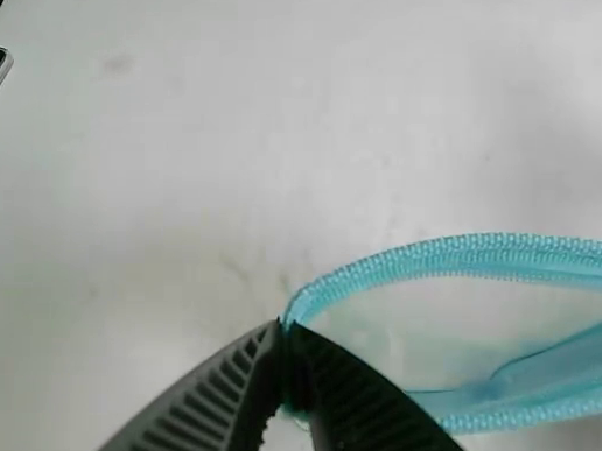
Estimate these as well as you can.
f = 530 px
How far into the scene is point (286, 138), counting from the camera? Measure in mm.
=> Approximately 312 mm
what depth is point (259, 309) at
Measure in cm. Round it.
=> Approximately 30 cm
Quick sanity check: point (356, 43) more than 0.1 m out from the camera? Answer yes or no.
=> Yes
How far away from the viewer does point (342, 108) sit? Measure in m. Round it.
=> Approximately 0.31 m
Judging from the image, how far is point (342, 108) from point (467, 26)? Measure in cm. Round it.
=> Approximately 9 cm
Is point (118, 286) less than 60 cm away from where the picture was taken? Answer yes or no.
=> Yes
